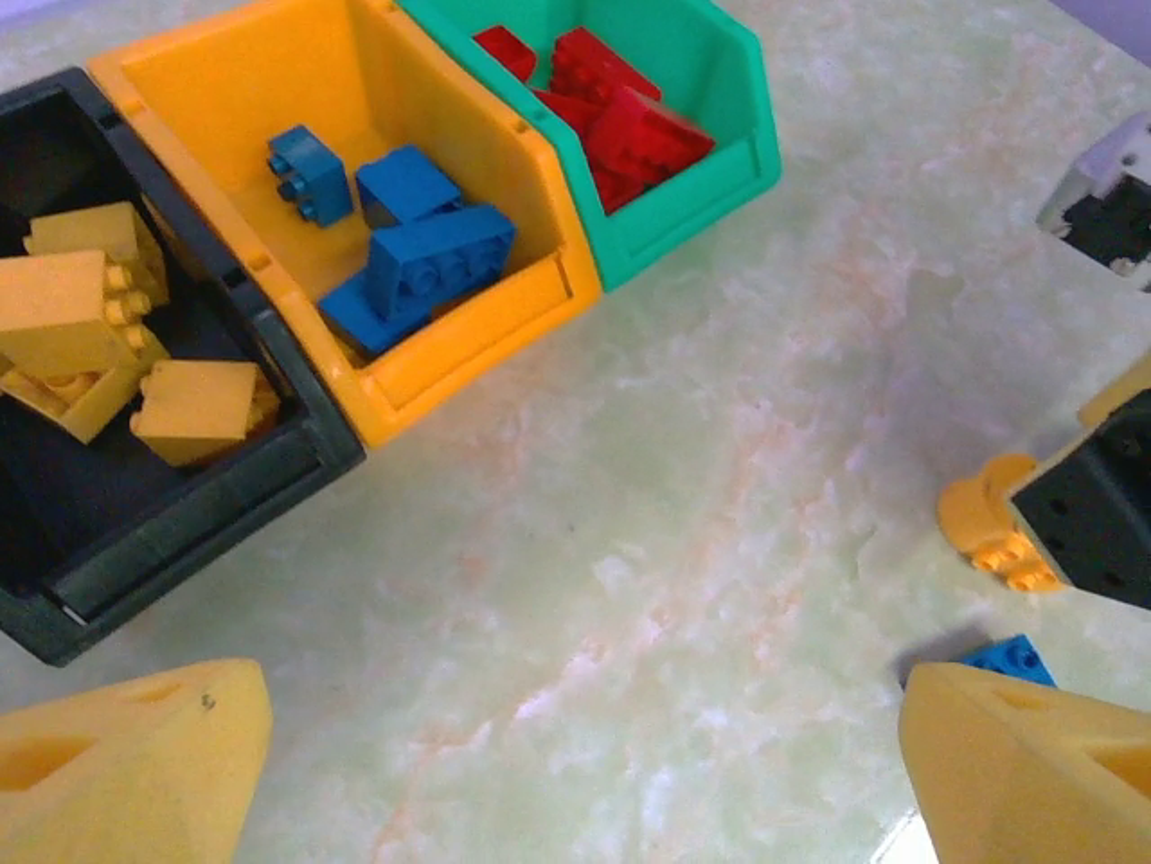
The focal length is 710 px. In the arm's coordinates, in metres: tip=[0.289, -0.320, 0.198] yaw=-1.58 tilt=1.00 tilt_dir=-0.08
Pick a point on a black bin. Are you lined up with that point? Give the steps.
Black bin: at (180, 540)
Going straight down, the gripper lands at: (529, 745)
Offset right in the image ≈ -0.123 m
Offset up in the image ≈ 0.059 m
Image right, in the arm's axes = (cos(yaw), sin(yaw)) = (cos(-1.58), sin(-1.58)) = (-0.009, -1.000)
Image up, in the arm's axes = (-sin(yaw), cos(yaw)) = (1.000, -0.009)
Move = offset right × image right + offset up × image up = -0.123 × (-0.009, -1.000) + 0.059 × (1.000, -0.009) = (0.060, 0.122) m
Target = tip + move = (0.289, -0.320) + (0.060, 0.122) = (0.349, -0.198) m
Distance to move = √(0.060² + 0.122²) = 0.136 m
Lined up (within 0.02 m)? 0.136 ≥ 0.02, so no
